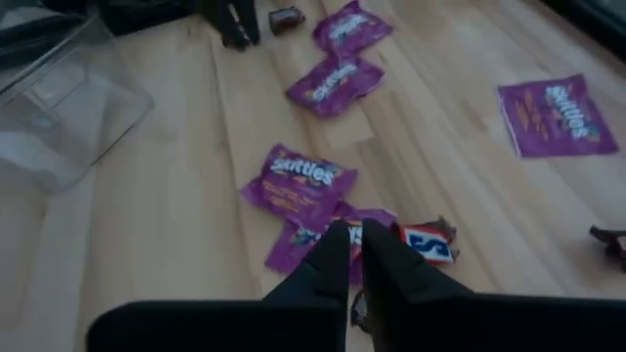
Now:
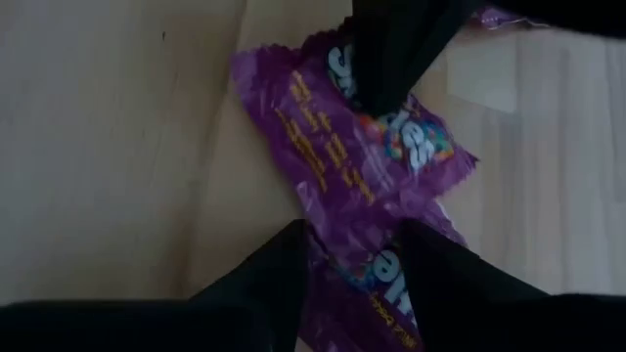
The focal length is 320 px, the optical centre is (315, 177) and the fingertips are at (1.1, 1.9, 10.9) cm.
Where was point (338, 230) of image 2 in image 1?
[316, 224]
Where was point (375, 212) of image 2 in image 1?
[324, 210]
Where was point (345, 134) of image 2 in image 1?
[292, 188]
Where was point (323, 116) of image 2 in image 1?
[282, 188]
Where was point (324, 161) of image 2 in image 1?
[291, 202]
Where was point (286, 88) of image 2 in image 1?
[264, 189]
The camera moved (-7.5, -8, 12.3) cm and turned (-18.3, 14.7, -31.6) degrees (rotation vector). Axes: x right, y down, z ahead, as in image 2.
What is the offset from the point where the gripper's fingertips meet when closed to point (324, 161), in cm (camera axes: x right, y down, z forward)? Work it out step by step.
Same point in image 1: (291, 202)
Lens distortion: small
Without the rotation = (291, 202) rotated by (18.3, -14.7, 31.6) degrees = (225, 59)
Shift in y = 59 - 161 = -102 px
Pixels from centre = 59 - 177 = -118 px
Depth = (focal length × move down - pixels from centre × move ahead) / shift = (320 × (-8) - (-118) × 12.3) / (-102) = (-2560 - (-1451.4)) / (-102) = -1108.6 / (-102) = 10.9 cm
Right of the camera = (x - centre x) × depth / focal length = (324 - 315) × 10.9 / 320 = 0.3 cm
Down from the camera = (y - centre y) × depth / focal length = (161 - 177) × 10.9 / 320 = -0.5 cm
From the fingertips = (right, down, depth) - fingertips = (0.3, -0.5, 10.9) - (1.1, 1.9, 10.9) = (-0.8, -2.4, 0.0) cm
If I closed now, would that point be between the fingertips? no
